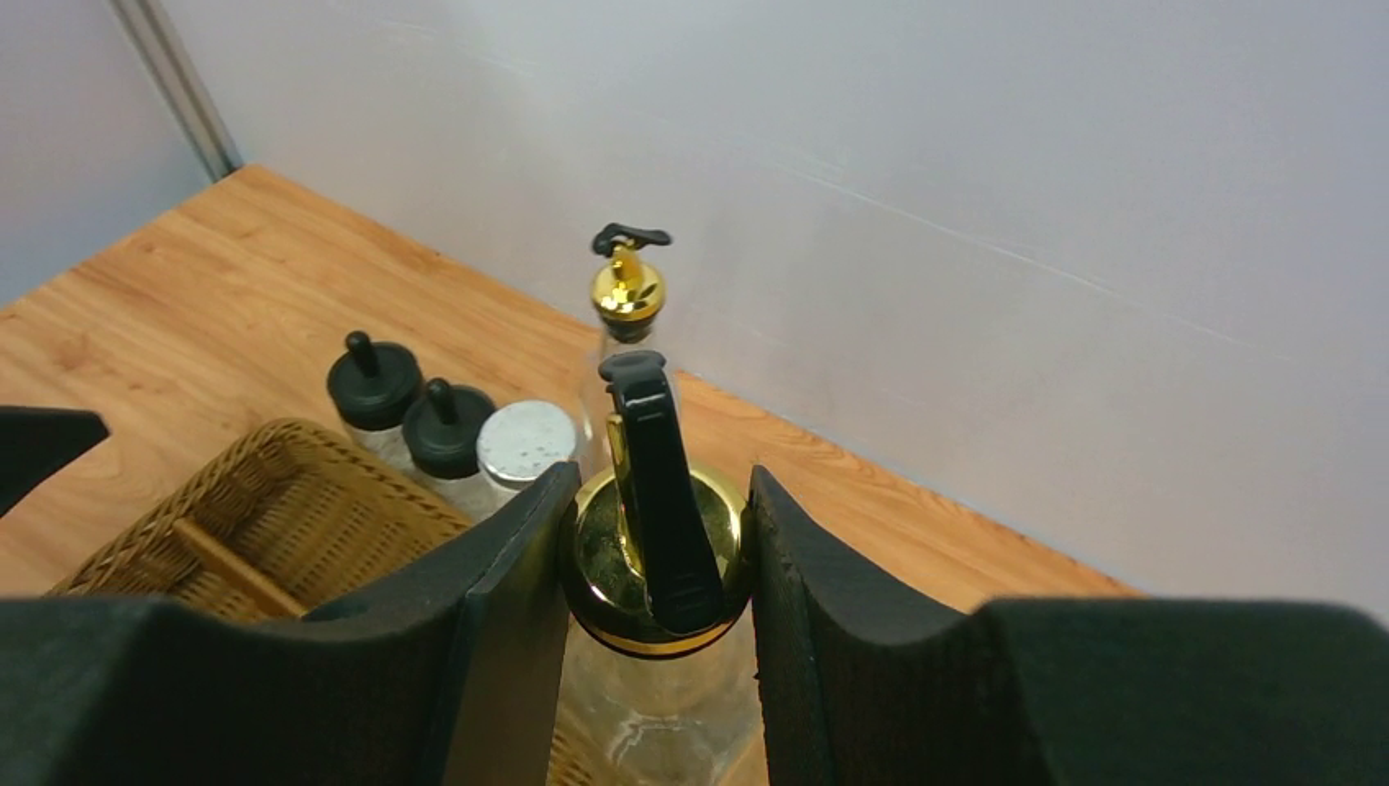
- Can the hand, opened 12 centimeters, get around the lid at (374,375)?
[A] No [B] Yes
- B
- Calculate the distance from the grey-lidded jar at (528,438) to the lid at (374,375).
[A] 1.9 centimeters [B] 14.2 centimeters [C] 3.7 centimeters [D] 7.2 centimeters
- B
- From this vantage point, how far off is the grey-lidded jar at (528,438)?
[A] 21.7 centimeters [B] 40.8 centimeters
- B
